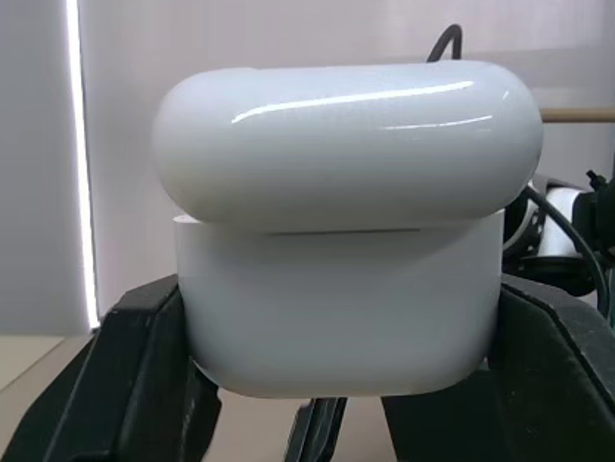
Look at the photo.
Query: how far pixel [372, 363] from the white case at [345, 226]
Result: About 0.022 m
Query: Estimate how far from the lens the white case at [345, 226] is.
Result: About 0.080 m
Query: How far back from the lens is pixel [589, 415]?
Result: About 0.064 m
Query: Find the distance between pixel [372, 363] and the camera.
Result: About 0.087 m
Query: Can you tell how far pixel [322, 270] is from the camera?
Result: About 0.086 m
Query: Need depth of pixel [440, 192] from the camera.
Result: About 0.074 m
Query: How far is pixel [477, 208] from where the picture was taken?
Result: About 0.076 m
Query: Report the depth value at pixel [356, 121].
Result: About 0.071 m
